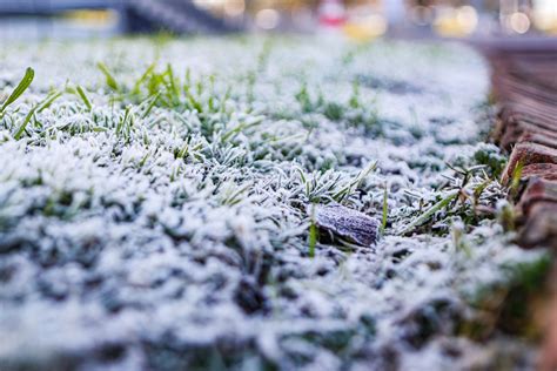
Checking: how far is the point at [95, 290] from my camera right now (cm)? 49.1 cm
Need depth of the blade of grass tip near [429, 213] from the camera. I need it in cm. 61.8 cm
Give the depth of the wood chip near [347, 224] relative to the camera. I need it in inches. 23.7 in
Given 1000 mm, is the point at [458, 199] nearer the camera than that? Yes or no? yes
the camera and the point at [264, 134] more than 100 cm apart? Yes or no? no
